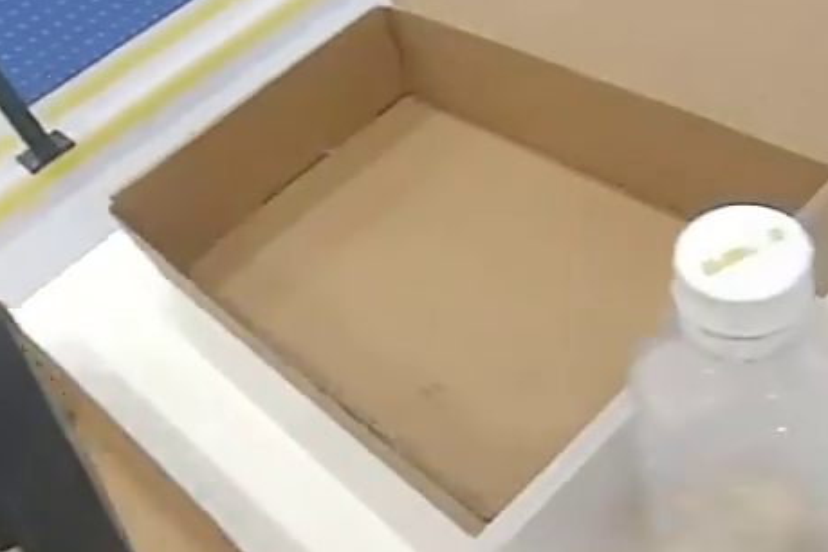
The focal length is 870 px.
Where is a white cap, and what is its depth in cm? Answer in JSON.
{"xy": [744, 262], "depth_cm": 21.7}
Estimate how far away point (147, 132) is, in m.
2.238
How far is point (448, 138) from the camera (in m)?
0.548
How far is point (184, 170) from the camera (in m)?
0.518
